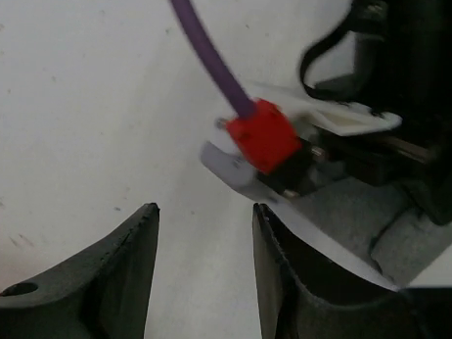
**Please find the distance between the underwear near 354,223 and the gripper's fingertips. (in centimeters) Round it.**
16 cm

